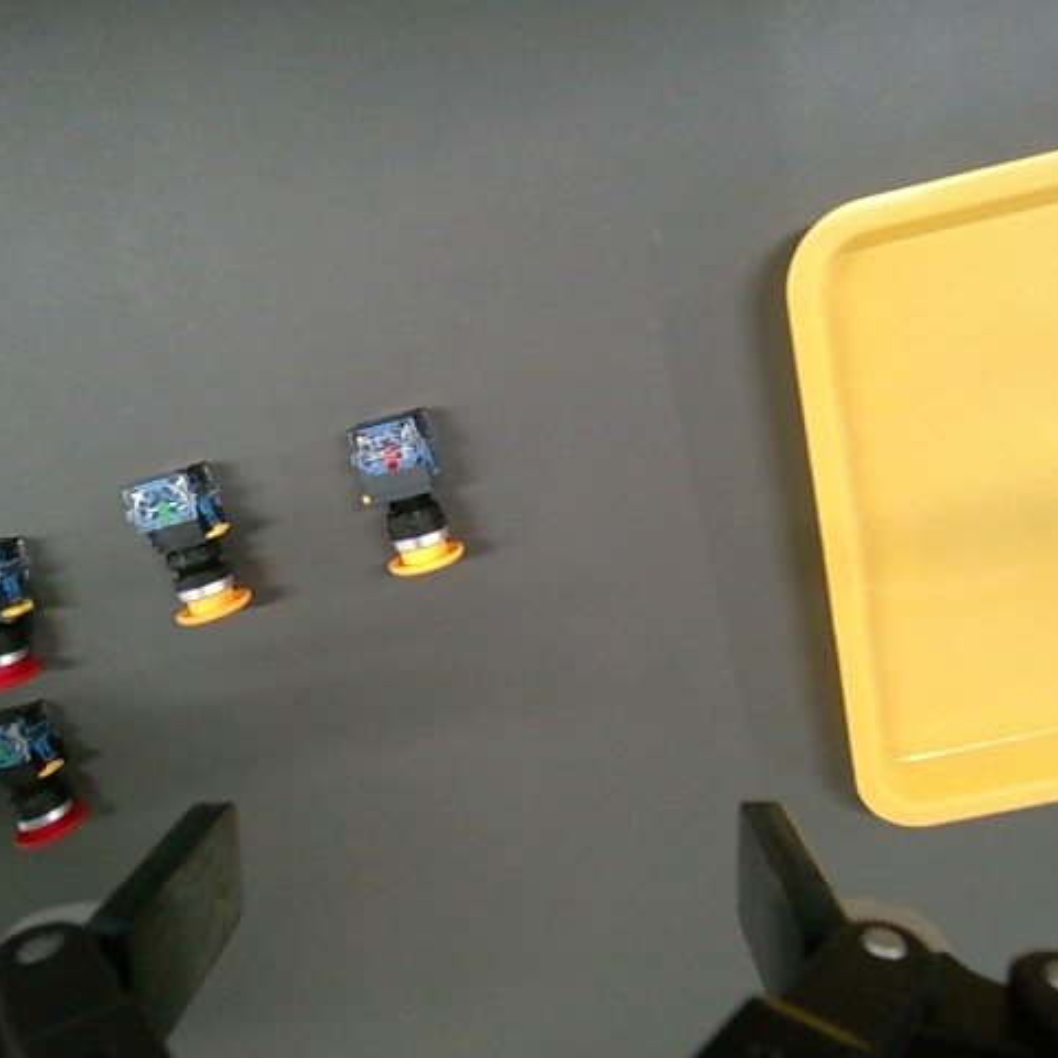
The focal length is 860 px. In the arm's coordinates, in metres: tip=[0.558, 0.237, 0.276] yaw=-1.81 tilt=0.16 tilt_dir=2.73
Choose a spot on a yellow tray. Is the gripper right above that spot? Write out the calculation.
Yellow tray: at (1010, 329)
Going straight down, the gripper lands at: (517, 493)
Error right in the image ≈ 0.239 m
Error up in the image ≈ 0.082 m
Image right, in the arm's axes = (cos(yaw), sin(yaw)) = (cos(-1.81), sin(-1.81)) = (-0.237, -0.972)
Image up, in the arm's axes = (-sin(yaw), cos(yaw)) = (0.972, -0.237)
Move = error right × image right + error up × image up = 0.239 × (-0.237, -0.972) + 0.082 × (0.972, -0.237) = (0.023, -0.252) m
New position = tip + move = (0.558, 0.237) + (0.023, -0.252) = (0.581, -0.015) m
Length of the move = √(0.023² + (-0.252)²) = 0.253 m
Lined up (within 0.02 m)? 0.253 ≥ 0.02, so no
